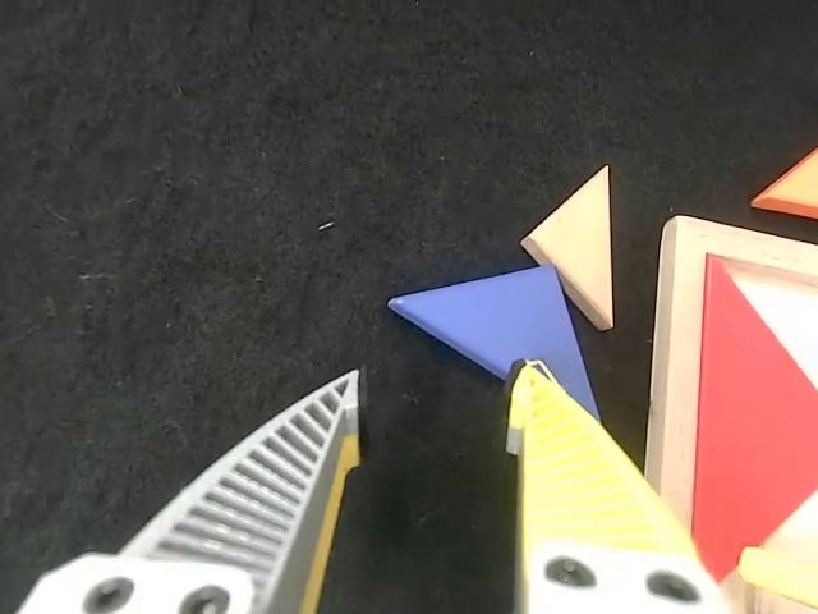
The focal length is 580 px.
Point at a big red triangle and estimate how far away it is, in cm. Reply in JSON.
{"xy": [757, 444], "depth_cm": 16.1}
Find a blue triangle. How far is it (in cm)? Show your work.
Pixel: (499, 320)
Edge pixels: (489, 370), (529, 269)
Apparent size = √((529 - 489)² + (370 - 269)²) = 109 px
True size ≈ 3.0 cm
Distance = focal length × true size / apparent size = 580 × 3.0 / 109 = 16.0 cm
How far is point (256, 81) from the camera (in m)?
0.17
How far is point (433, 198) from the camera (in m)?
0.17
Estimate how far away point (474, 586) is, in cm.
14.9
